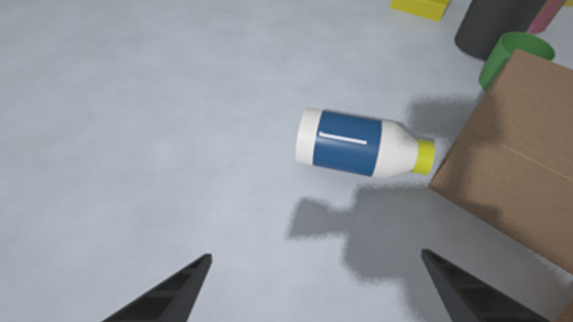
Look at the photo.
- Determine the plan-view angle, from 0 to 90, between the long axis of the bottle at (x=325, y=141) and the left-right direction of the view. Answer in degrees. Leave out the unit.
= 15
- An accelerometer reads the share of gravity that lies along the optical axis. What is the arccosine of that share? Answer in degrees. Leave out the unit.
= 32
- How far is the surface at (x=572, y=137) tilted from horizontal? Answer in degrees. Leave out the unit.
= 0
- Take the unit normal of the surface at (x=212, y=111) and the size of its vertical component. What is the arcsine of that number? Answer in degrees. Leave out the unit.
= 90
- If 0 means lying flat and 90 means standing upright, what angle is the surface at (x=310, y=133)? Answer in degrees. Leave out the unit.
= 31
